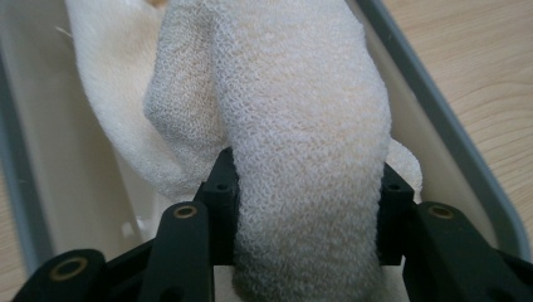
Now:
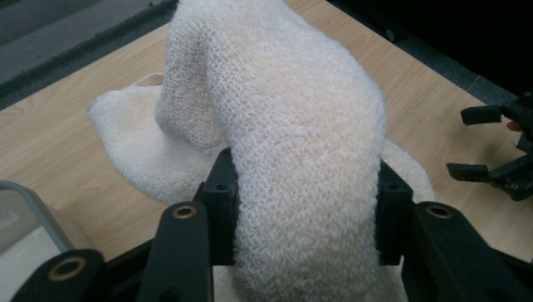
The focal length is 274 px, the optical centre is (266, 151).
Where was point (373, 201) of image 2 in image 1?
moved
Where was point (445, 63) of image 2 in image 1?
out of view
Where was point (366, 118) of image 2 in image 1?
moved
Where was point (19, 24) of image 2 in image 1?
out of view
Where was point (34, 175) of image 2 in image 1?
out of view
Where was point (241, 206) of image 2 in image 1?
moved
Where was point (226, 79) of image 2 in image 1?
moved
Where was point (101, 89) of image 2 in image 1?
out of view
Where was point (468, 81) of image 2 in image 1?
out of view
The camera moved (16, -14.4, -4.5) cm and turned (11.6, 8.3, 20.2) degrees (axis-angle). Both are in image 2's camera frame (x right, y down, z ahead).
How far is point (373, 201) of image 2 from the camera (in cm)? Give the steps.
Same point in image 1: it moved, so can't triangulate
Estimated depth ≈ 7.9 cm
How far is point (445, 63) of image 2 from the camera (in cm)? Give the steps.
Same point in image 1: out of view, so can't triangulate
Estimated depth ≈ 117.8 cm
